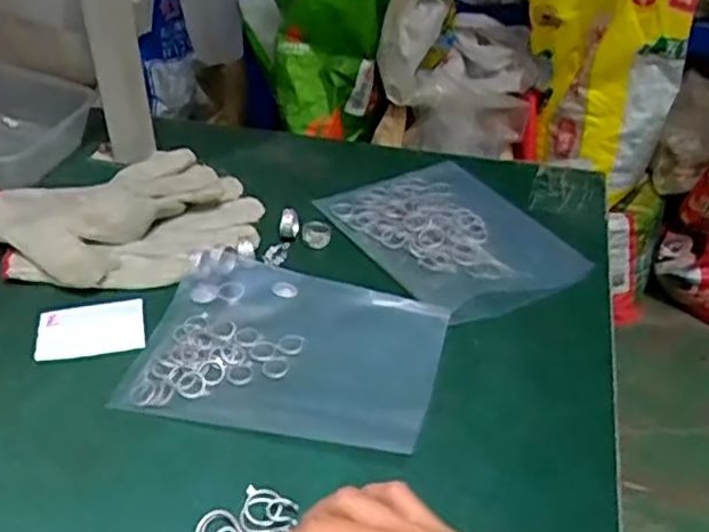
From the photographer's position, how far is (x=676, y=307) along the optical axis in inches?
64.46

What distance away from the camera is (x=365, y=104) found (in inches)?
64.14

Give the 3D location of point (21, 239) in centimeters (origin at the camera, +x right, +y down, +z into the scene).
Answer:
(-25.8, -2.1, 55.5)

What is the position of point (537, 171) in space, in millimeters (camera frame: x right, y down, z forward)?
(177, -91, 697)

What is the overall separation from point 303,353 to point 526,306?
0.17m

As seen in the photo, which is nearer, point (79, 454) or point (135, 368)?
point (79, 454)

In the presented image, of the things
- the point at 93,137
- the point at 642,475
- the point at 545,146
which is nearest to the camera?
the point at 93,137

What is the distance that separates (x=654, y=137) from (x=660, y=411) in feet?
1.85

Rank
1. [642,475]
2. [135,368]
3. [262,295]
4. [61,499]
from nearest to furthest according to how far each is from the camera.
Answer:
[61,499] → [135,368] → [262,295] → [642,475]

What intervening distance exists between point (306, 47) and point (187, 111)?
746mm

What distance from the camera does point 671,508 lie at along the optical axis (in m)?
1.25

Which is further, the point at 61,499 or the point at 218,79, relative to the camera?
the point at 218,79

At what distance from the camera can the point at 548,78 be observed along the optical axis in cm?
163.6

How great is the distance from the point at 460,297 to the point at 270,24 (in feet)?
4.27

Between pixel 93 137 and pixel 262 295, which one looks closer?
pixel 262 295

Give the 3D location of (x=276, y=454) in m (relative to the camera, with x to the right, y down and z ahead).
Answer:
(-0.046, 0.113, 0.426)

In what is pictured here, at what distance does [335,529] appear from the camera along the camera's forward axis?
30.2 cm

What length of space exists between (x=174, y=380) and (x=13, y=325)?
0.460ft

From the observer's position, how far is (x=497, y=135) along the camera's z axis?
160.3 centimetres

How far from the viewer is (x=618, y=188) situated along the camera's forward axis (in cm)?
149.2

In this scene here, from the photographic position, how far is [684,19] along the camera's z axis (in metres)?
1.50

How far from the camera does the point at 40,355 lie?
0.49 metres

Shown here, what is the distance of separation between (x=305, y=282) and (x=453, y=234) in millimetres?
135
